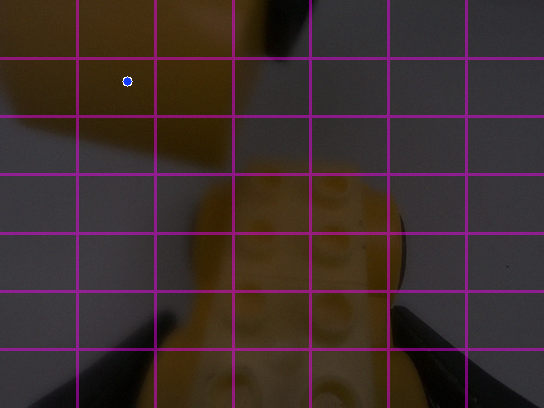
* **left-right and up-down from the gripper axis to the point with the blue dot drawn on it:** Left 2.1 cm, then up 6.8 cm.
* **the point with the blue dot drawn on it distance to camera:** 4.5 cm.
